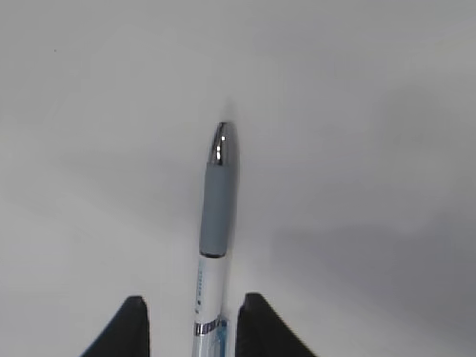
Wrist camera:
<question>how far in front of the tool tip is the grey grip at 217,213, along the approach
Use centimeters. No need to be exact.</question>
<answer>7 cm along the approach axis.</answer>
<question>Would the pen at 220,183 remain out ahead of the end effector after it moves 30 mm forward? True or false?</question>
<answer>true</answer>
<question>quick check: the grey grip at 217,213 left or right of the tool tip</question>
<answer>Right for the grey grip at 217,213.</answer>
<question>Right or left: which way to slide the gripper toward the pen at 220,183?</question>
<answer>Going by the photo, right.</answer>
